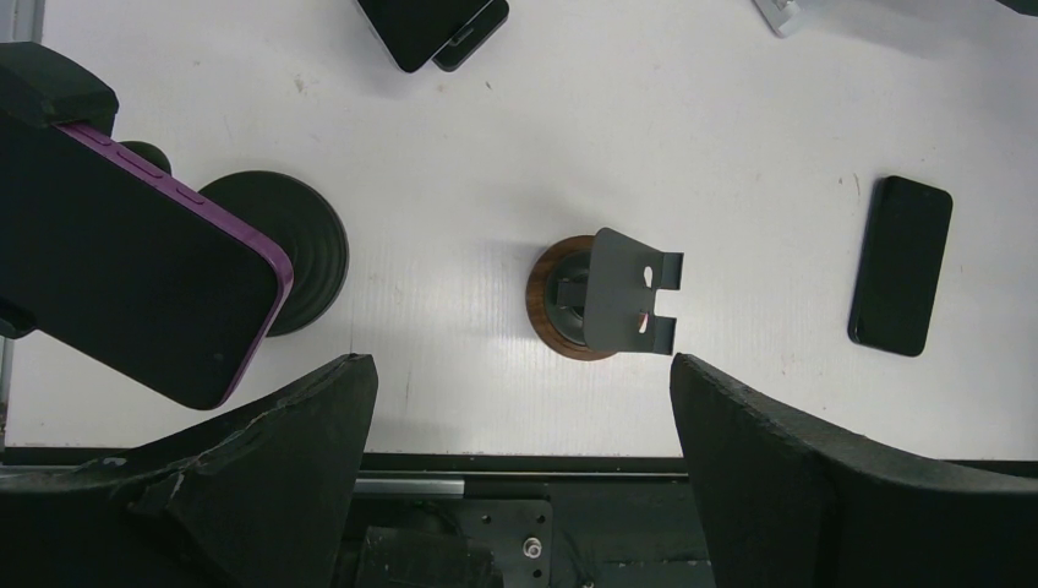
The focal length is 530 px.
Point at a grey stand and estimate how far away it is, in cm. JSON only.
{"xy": [627, 290], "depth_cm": 31.4}
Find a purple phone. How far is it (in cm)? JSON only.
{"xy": [124, 282], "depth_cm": 15.2}
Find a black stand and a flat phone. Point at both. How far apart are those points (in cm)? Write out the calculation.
Black stand: at (300, 245), depth ~ 35.5 cm
Flat phone: at (900, 282), depth ~ 44.8 cm
Offset across the image ~ 47.1 cm
Depth offset = 44.8 - 35.5 = 9.3 cm
Total distance = sqrt(offset across the image**2 + depth offset**2) = sqrt(47.1**2 + 9.3**2) = 48.0 cm
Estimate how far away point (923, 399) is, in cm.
45.5
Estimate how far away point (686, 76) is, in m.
0.42
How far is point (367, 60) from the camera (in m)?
0.38
